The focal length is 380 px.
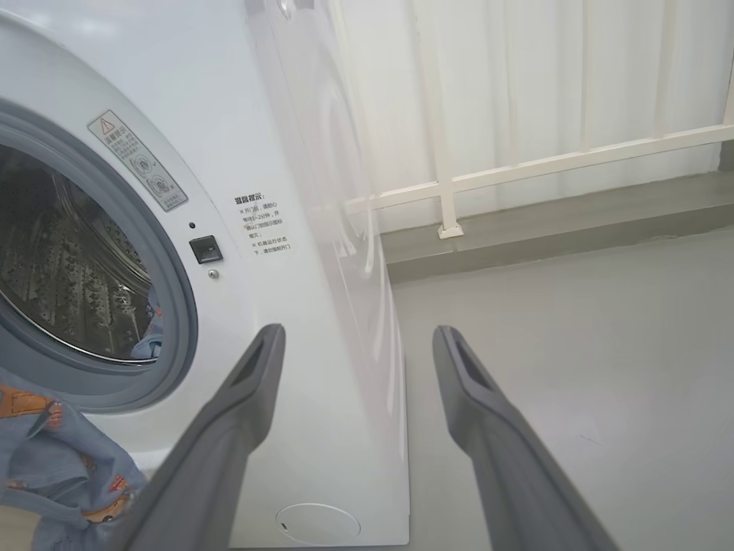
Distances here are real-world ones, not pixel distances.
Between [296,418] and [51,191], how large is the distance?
20.28 inches

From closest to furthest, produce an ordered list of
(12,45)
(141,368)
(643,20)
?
(12,45), (141,368), (643,20)

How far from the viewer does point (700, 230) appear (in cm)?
84.8

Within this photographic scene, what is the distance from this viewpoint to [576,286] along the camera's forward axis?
81.3 centimetres

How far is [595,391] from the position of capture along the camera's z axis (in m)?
0.59

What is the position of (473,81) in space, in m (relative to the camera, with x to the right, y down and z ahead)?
(0.234, -0.423, 0.819)

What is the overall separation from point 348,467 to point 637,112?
94.8 cm

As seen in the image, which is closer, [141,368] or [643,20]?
[141,368]

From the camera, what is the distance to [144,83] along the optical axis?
0.698ft

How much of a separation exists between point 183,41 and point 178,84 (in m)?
0.02

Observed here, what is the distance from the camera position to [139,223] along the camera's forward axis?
0.906 feet

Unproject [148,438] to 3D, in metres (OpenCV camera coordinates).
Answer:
(-0.244, 0.183, 0.404)

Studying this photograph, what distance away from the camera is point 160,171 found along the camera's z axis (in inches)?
10.09

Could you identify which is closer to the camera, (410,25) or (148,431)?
(148,431)

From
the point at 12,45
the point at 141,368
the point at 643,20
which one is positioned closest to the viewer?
the point at 12,45

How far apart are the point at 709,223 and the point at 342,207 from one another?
93.3 centimetres

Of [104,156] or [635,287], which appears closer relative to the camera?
[104,156]

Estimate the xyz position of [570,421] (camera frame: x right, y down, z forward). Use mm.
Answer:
(303, 216, 561)

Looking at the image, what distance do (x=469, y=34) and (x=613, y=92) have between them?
342mm

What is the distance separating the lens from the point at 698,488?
1.450 ft

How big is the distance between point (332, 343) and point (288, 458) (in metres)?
0.16

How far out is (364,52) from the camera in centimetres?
79.3

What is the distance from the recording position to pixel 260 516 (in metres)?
0.44
